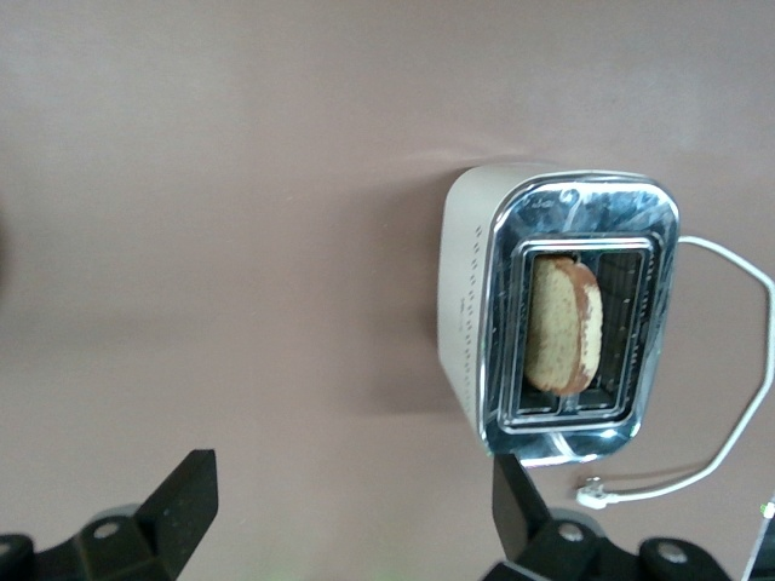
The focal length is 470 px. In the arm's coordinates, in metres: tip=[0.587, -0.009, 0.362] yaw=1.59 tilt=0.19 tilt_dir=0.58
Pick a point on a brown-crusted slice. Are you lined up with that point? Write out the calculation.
Brown-crusted slice: at (560, 324)
Spot straight below the gripper: (341, 255)
Gap right in the picture ≈ 0.160 m
Gap up in the picture ≈ -0.021 m
Picture right, in the arm's axes = (cos(yaw), sin(yaw)) = (cos(1.59), sin(1.59)) = (-0.019, 1.000)
Picture up, in the arm's axes = (-sin(yaw), cos(yaw)) = (-1.000, -0.019)
Move = gap right × picture right + gap up × picture up = 0.160 × (-0.019, 1.000) + (-0.021) × (-1.000, -0.019) = (0.018, 0.160) m
New position = tip + move = (0.587, -0.009) + (0.018, 0.160) = (0.605, 0.151) m
Length of the move = √(0.018² + 0.160²) = 0.161 m
Lined up (within 0.02 m)? 0.161 ≥ 0.02, so no
